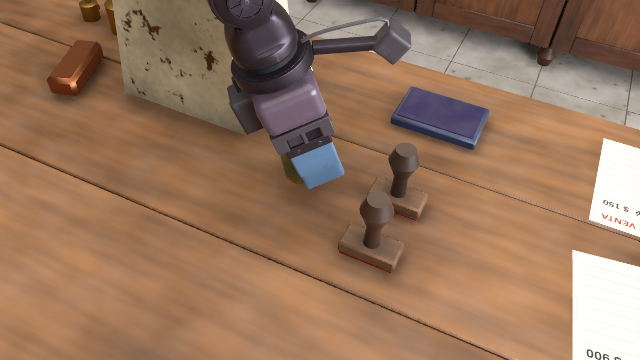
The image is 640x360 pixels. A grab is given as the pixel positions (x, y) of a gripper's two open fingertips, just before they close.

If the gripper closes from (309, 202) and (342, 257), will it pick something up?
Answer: No

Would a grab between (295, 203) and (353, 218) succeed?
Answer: No

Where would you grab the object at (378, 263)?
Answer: [[347, 214], [403, 231]]

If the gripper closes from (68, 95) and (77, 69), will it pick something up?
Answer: No

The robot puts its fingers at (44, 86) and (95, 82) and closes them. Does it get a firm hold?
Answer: Yes

